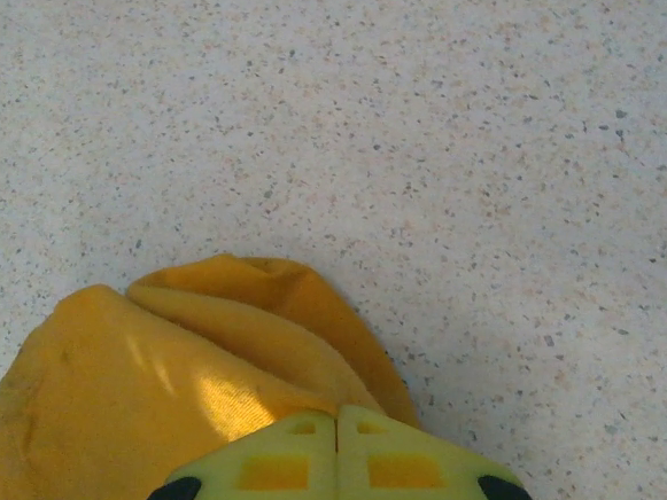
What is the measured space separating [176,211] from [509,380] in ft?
0.641

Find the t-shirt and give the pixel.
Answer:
[136, 384]

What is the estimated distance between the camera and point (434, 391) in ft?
0.649

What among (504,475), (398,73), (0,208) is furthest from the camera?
(0,208)

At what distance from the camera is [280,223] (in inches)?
9.35

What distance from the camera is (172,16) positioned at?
29.1cm

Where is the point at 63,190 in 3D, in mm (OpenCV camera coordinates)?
(-174, -38, 288)

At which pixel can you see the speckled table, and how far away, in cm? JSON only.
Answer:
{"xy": [479, 155], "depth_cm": 21.4}

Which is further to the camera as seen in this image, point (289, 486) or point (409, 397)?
point (409, 397)

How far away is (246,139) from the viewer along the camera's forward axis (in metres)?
0.255

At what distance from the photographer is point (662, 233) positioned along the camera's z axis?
0.185 m

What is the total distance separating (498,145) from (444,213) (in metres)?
0.041

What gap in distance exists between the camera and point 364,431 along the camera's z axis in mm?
80

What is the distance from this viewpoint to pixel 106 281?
263 mm

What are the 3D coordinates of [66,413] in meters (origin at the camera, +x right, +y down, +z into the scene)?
(-0.120, 0.073, 0.197)

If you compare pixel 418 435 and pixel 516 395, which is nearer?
pixel 418 435

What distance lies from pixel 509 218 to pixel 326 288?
3.52 inches

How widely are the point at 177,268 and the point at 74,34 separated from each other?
0.211m

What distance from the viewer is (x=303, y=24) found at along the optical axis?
25.9cm
